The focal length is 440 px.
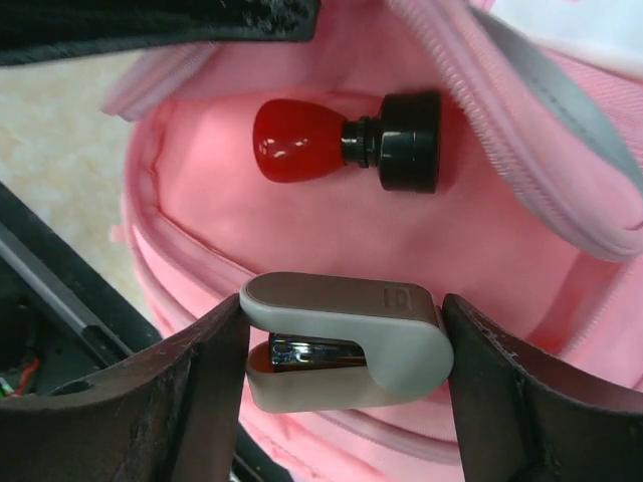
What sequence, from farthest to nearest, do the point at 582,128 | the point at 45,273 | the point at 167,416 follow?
1. the point at 45,273
2. the point at 582,128
3. the point at 167,416

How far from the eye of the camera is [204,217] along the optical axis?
0.682ft

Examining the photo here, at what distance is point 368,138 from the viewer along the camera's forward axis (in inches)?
6.76

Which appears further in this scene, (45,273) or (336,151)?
(45,273)

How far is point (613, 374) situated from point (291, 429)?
13.3 centimetres

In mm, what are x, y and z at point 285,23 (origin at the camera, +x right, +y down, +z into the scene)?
(-9, -57, 114)

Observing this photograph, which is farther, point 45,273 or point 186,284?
point 45,273

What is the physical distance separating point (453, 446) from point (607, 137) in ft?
0.375

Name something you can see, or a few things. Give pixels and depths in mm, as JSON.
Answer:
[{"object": "stamp", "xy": [352, 141], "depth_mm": 173}, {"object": "small grey stapler", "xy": [357, 326], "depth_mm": 122}]

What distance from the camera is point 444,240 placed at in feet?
0.576

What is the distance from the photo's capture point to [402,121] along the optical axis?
0.165 meters

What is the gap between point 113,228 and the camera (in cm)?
38.8

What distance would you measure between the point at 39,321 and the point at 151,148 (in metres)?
0.263

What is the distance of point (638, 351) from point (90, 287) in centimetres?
40.0

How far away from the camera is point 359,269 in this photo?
7.34 inches

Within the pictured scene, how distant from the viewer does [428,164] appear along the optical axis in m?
0.164

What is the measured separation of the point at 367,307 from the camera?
12.5 centimetres

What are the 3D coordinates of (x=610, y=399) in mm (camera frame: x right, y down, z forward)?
(45, 25, 63)
